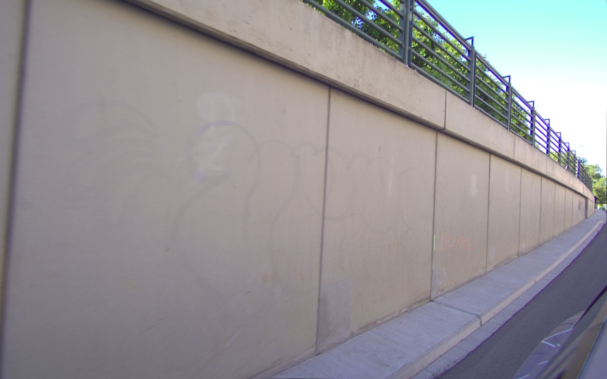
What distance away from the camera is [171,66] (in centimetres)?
188

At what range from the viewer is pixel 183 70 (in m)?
1.93

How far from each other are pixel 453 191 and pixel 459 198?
0.24m

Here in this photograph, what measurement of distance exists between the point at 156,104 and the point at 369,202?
6.87 ft

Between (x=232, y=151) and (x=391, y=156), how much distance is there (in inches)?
74.8

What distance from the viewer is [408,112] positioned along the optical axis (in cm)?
352

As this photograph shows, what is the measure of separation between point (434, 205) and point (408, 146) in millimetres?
912

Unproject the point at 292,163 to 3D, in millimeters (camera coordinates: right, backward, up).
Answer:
(-52, -2524, 176)

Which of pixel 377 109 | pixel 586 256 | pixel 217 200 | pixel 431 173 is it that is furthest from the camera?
pixel 586 256

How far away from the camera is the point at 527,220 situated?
689 centimetres

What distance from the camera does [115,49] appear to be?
5.55 feet

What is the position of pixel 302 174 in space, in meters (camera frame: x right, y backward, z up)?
(0.03, -2.57, 0.09)

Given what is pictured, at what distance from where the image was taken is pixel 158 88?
1826 mm

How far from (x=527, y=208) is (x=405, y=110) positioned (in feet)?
17.4

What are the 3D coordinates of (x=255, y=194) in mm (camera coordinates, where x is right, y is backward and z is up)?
(-319, -2282, -62)

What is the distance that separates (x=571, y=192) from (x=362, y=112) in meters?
12.0

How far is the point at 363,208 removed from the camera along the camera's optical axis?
10.1 feet

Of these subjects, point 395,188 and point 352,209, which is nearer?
point 352,209

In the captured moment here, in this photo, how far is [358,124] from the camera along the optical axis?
300cm

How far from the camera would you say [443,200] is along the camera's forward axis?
4153 mm

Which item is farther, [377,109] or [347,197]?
[377,109]

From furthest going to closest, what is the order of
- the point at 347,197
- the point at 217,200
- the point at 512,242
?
the point at 512,242, the point at 347,197, the point at 217,200
